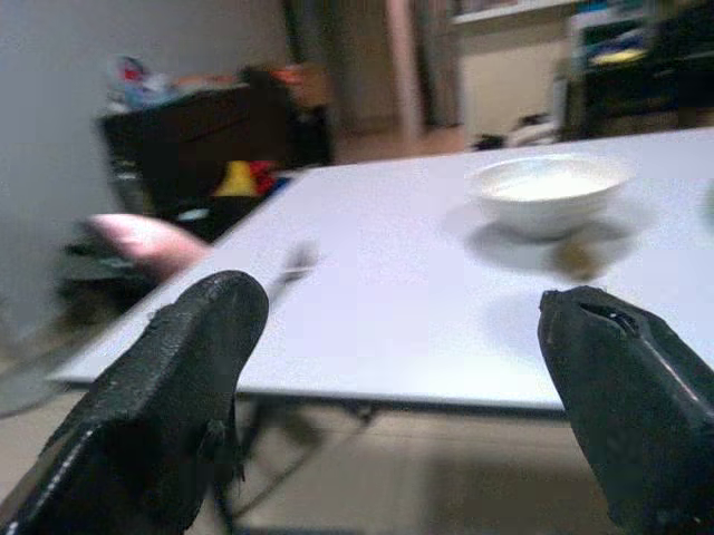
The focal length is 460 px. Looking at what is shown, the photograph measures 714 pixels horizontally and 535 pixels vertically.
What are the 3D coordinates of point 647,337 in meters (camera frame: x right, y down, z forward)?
(0.043, 0.011, 0.069)

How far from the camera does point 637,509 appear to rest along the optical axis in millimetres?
68

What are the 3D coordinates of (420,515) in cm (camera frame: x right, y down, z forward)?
(11.3, 48.5, 88.7)

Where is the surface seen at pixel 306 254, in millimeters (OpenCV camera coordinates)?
(-66, -15, 539)

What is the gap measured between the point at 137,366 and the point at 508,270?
0.404 metres

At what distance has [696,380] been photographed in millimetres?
64

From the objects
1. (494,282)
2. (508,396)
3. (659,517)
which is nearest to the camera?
(659,517)

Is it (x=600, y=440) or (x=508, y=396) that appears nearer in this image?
(x=600, y=440)

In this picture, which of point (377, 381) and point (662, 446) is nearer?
point (662, 446)

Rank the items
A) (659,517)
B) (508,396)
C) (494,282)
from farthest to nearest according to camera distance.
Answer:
(494,282) > (508,396) > (659,517)

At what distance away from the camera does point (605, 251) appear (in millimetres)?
432

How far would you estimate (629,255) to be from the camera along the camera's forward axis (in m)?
0.419

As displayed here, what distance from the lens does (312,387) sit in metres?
0.328

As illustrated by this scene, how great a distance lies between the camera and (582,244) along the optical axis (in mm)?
450

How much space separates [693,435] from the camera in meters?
0.062

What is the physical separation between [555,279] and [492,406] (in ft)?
0.542

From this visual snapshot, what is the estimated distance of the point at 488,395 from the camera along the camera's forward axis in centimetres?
29.1

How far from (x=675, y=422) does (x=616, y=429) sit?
0.012 m

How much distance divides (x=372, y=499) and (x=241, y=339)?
3.161ft

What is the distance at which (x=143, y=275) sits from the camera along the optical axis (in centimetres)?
85.6

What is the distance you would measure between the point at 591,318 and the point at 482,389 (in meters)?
0.233

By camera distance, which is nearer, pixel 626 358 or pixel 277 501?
pixel 626 358
